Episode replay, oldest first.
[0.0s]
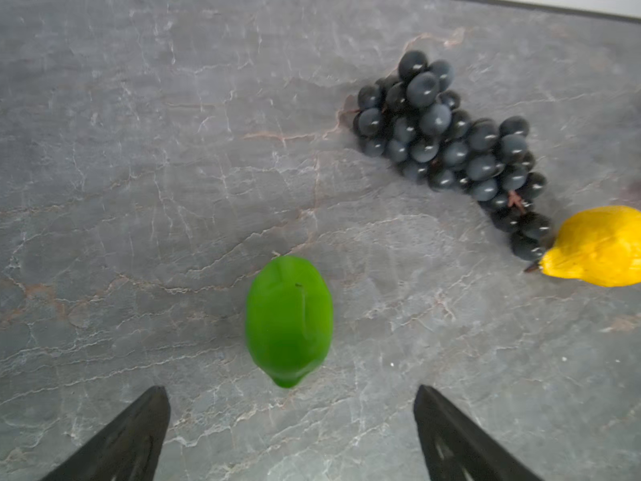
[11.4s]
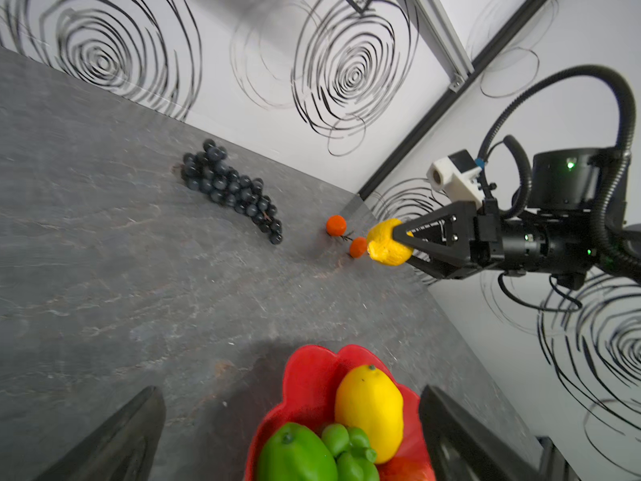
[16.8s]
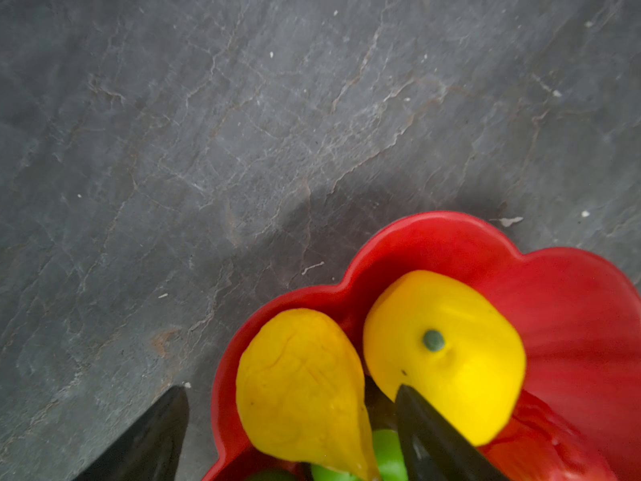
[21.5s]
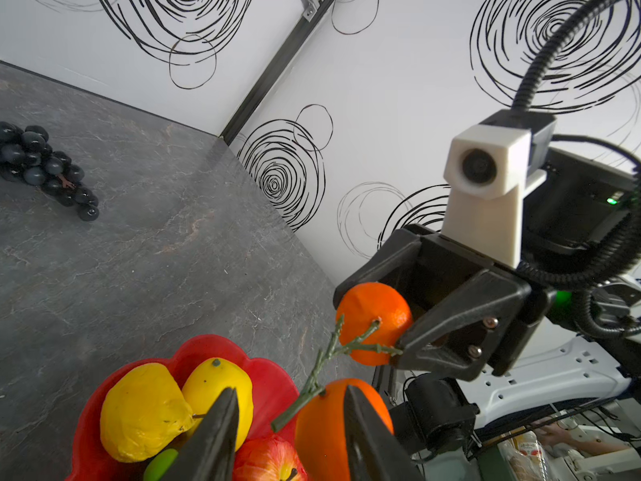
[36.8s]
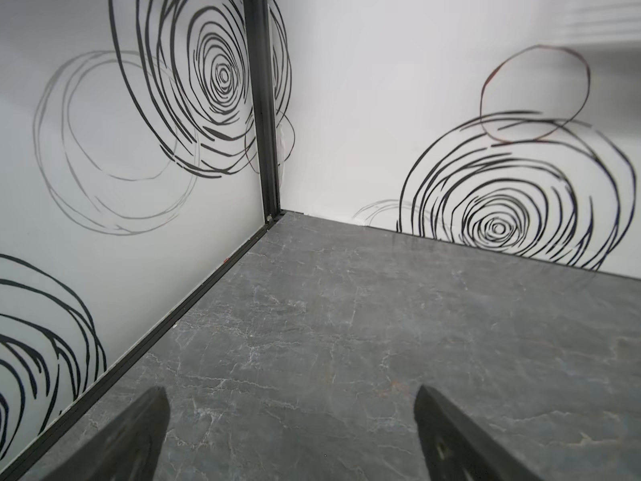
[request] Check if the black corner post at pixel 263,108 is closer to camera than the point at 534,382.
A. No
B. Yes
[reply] A
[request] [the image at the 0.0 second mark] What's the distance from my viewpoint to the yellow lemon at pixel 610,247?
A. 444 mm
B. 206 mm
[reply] B
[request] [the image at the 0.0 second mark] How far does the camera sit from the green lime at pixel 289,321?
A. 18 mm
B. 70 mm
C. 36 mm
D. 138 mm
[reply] D
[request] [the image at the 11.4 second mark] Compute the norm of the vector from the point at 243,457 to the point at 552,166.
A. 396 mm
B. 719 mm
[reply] A
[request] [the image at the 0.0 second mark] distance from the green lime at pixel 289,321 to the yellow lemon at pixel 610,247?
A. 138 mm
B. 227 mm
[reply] B
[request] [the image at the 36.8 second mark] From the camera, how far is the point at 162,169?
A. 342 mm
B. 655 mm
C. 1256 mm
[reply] A
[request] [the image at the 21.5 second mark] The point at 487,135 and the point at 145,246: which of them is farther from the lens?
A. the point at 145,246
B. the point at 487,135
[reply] A
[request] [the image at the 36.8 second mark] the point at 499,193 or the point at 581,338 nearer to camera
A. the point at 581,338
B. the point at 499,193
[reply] A
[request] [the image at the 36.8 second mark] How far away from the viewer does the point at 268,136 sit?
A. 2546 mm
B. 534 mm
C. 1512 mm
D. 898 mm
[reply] B
